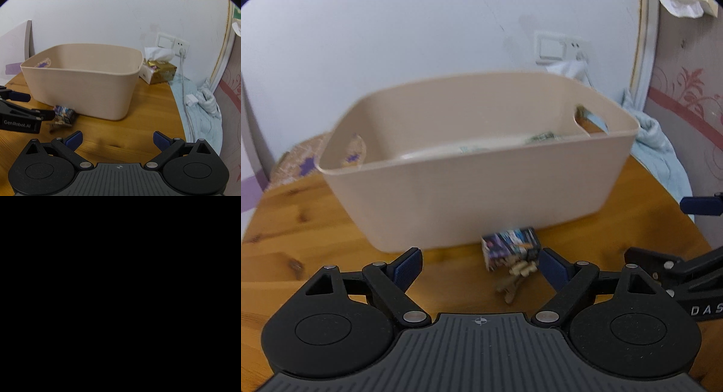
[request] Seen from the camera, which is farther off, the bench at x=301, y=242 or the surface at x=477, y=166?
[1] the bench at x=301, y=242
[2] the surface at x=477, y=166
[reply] 1
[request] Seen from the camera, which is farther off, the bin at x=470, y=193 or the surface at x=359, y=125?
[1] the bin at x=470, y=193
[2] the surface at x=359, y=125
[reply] 2
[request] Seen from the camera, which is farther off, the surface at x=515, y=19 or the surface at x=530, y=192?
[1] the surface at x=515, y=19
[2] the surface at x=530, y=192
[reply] 1
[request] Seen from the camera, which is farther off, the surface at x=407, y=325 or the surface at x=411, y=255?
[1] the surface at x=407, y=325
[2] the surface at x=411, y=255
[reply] 2
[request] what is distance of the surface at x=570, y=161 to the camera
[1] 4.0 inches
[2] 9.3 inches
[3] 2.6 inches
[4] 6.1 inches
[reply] 4
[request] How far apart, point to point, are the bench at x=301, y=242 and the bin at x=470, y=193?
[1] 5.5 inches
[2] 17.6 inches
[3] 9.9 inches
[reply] 3
